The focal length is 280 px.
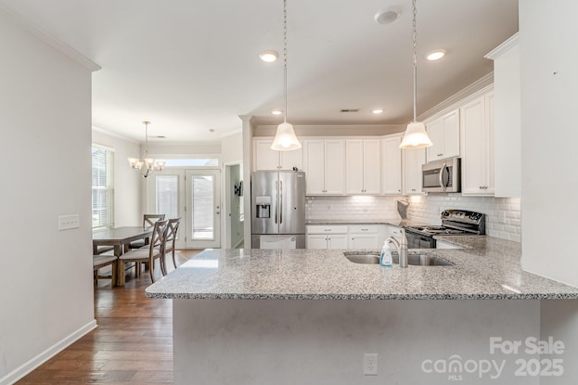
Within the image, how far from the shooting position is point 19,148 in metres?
2.03

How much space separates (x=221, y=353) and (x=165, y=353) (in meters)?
1.08

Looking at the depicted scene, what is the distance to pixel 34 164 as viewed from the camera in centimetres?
214

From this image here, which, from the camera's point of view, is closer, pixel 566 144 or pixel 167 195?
pixel 566 144

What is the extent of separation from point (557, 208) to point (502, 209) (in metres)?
1.64

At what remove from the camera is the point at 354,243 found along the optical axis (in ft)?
14.4

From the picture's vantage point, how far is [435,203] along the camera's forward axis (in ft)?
13.1

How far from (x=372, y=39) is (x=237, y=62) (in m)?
1.26

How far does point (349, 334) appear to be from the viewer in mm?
1550

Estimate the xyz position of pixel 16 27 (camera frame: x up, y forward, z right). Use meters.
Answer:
(1.20, 2.02, -1.98)

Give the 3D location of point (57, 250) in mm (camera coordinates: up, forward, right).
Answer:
(-491, 2331, -1949)

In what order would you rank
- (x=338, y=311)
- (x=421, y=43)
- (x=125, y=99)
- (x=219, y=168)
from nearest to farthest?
(x=338, y=311) → (x=421, y=43) → (x=125, y=99) → (x=219, y=168)

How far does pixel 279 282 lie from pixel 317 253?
693 mm

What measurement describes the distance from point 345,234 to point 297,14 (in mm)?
3188

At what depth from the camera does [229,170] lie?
20.0 ft

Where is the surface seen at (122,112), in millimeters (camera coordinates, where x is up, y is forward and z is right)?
(1221, 4262, -2544)

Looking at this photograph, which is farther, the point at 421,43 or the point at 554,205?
the point at 421,43

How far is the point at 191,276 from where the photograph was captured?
4.77 feet

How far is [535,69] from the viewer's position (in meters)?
1.46

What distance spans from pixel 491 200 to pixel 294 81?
97.1 inches

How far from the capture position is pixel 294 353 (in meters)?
1.56

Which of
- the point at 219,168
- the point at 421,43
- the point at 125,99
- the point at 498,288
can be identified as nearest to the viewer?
the point at 498,288

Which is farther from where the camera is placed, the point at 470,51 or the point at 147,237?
the point at 147,237
